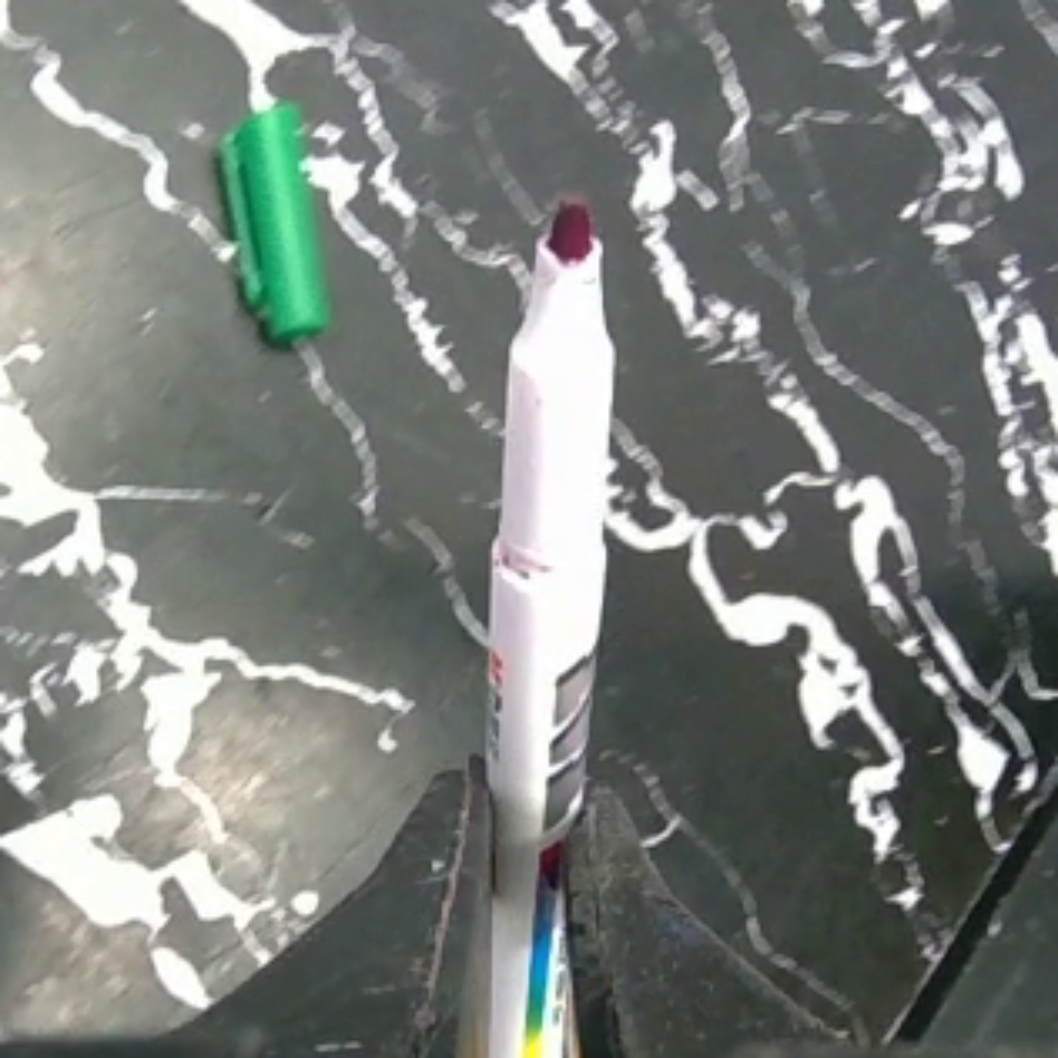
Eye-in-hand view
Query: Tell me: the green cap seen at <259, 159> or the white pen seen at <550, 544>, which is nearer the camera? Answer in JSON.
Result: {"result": "white pen"}
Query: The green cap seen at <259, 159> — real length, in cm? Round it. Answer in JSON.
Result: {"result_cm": 4}
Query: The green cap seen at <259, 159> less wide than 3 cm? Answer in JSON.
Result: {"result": true}
